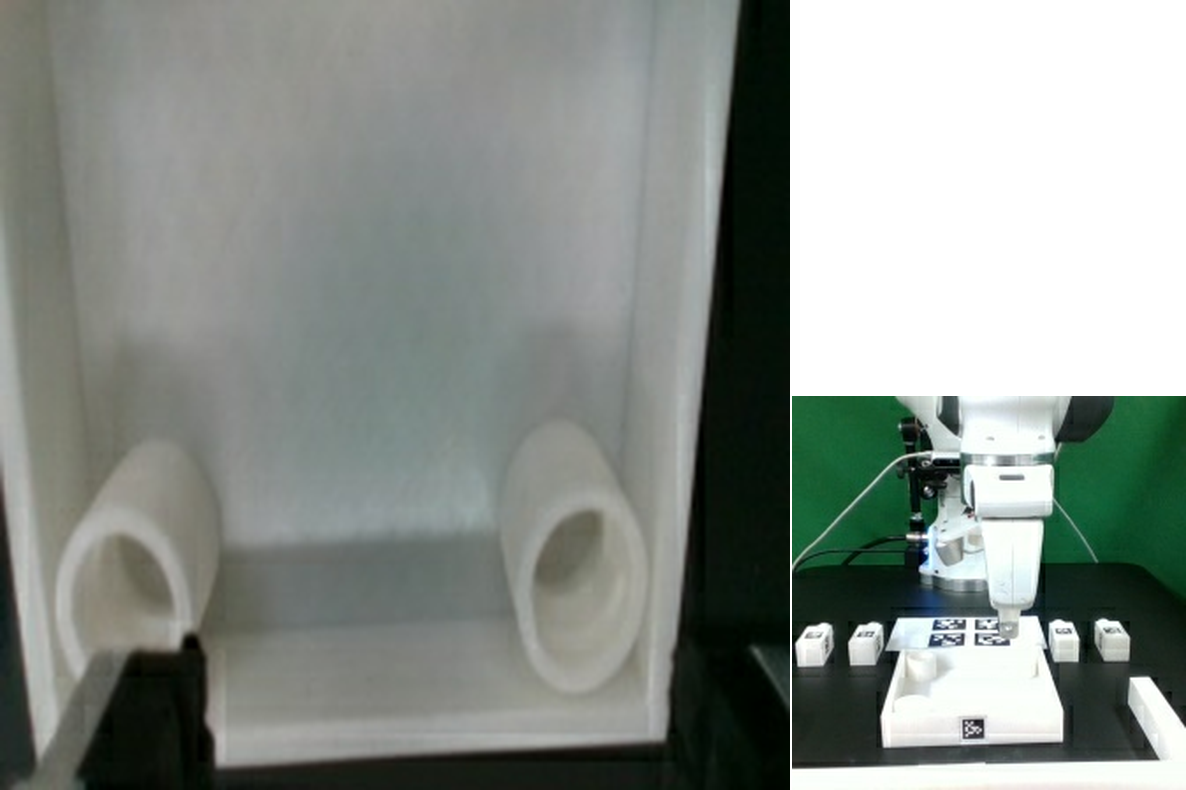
Operator: Give me the direct distance from the spot at pixel (360, 329) to the board seen at (372, 354).
Robot: 5 mm.
Operator: Where along the depth axis is the board seen at (372, 354), counting from the camera?
Robot: 155 mm.
Operator: How long would a straight line from the spot at pixel (368, 393) to the spot at pixel (360, 738) be?
Robot: 52 mm.
Operator: I want to know how far the spot at pixel (199, 336) is from the camera.
Robot: 153 mm.
Operator: What is the depth value of the spot at pixel (360, 329)?
Robot: 154 mm.
